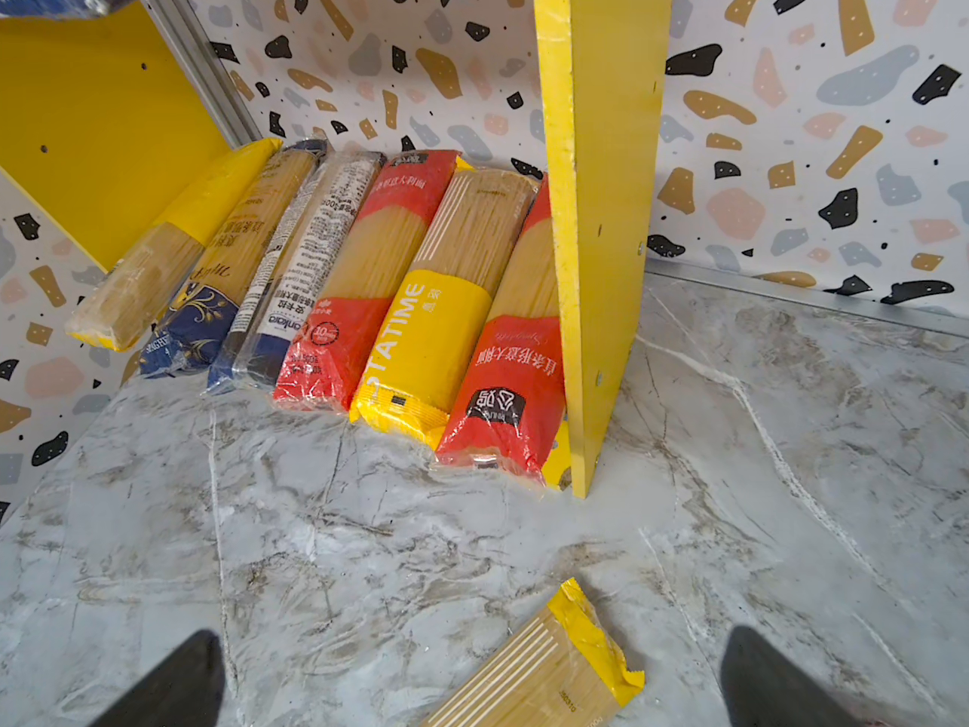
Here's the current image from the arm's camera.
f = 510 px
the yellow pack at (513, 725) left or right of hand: right
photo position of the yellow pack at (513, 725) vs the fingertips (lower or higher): lower
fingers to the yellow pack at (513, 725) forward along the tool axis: 15 centimeters
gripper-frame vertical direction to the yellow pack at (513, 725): down
